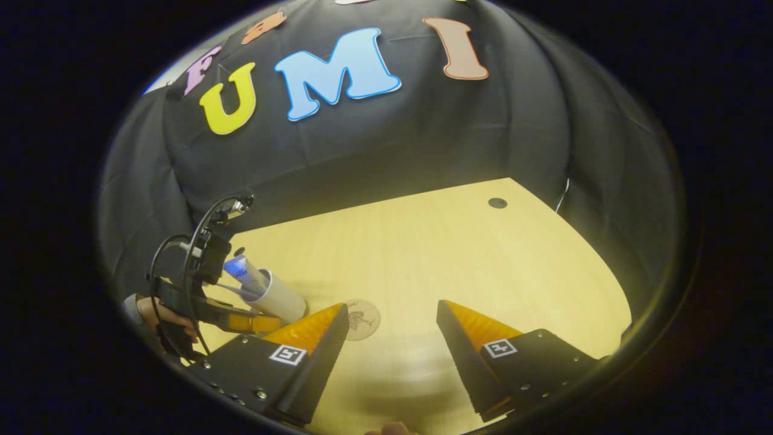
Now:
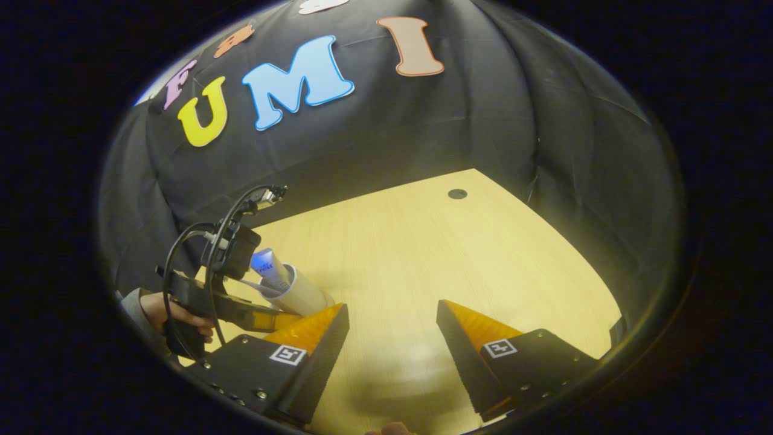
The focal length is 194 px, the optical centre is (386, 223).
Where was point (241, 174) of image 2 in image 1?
[267, 166]
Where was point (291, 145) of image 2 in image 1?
[327, 139]
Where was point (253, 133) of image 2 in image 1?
[284, 124]
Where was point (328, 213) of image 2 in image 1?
[361, 213]
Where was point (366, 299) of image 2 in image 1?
[412, 307]
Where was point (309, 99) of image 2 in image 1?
[351, 91]
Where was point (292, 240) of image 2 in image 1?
[323, 238]
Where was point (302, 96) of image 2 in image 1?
[343, 88]
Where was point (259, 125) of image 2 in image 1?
[292, 116]
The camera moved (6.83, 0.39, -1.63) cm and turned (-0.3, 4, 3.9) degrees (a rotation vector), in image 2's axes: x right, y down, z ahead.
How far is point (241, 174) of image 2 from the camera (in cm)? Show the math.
Match in image 1: (267, 166)
Lens distortion: too large to triangulate
Estimated depth ≈ 55.1 cm
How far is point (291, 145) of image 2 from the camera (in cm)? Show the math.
Match in image 1: (327, 139)
Lens distortion: too large to triangulate
Estimated depth ≈ 51.5 cm
